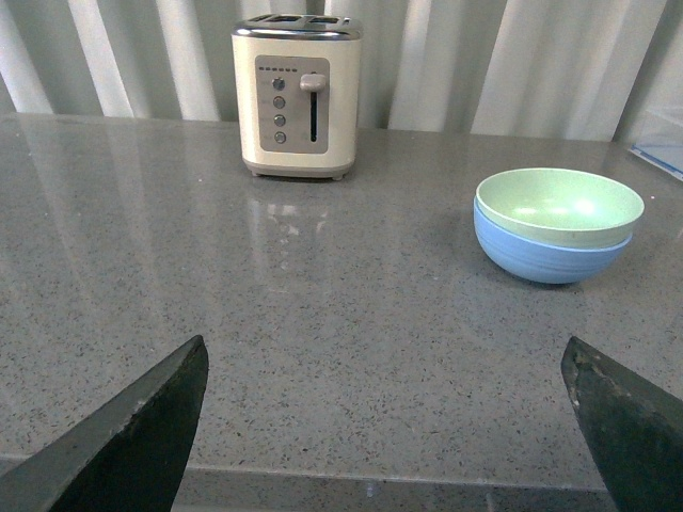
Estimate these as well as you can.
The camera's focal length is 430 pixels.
Which is closer to where the photo was taken from, point (369,364) or point (545,214)? Reply in plain English.
I'd say point (369,364).
Which lies at the greater depth: point (53,124) or point (17,241)? Reply in plain English.
Point (53,124) is the farther one.
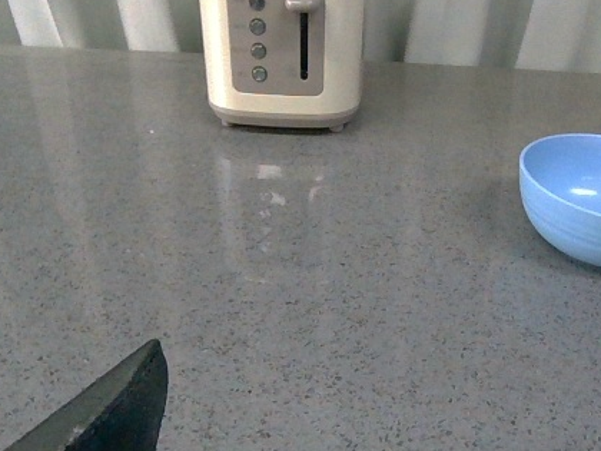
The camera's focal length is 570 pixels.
Which is closer to where the photo was taken from, point (590,352) or point (339,175)? Reply in plain English.
I'd say point (590,352).
Which lies at the greater depth: point (521,372) or point (65,103)? Reply in plain English.
Point (65,103) is the farther one.
